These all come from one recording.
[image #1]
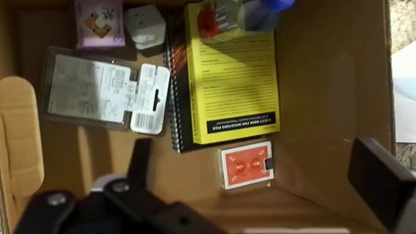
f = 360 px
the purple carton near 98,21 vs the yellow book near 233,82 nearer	purple carton
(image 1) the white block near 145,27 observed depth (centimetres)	49.2
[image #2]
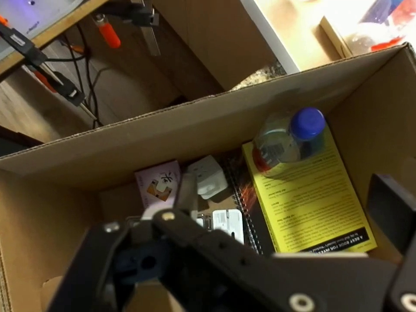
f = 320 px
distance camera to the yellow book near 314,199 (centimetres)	46.8
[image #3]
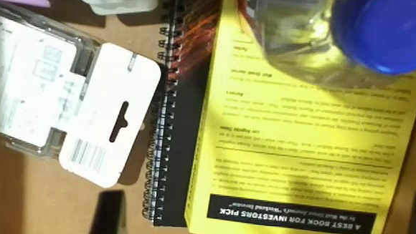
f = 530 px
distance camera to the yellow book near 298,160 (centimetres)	36.7
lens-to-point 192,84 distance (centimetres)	37.9
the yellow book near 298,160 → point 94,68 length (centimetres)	15.4
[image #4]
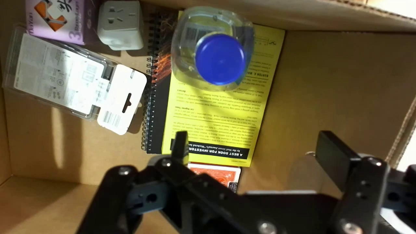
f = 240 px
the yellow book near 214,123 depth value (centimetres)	34.9
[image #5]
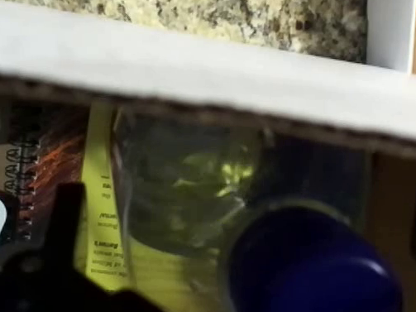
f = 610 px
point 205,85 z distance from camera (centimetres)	7.5
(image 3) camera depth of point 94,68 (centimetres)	36.0
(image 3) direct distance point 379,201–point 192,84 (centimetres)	15.8
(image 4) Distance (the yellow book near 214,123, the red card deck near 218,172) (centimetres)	10.4
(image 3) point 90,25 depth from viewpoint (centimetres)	37.3
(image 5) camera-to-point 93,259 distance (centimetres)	29.5
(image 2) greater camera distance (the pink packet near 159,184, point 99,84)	point 99,84
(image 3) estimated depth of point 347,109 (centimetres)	35.9
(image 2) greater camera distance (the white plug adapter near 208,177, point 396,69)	white plug adapter near 208,177
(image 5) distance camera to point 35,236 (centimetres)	31.4
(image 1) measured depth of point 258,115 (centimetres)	58.5
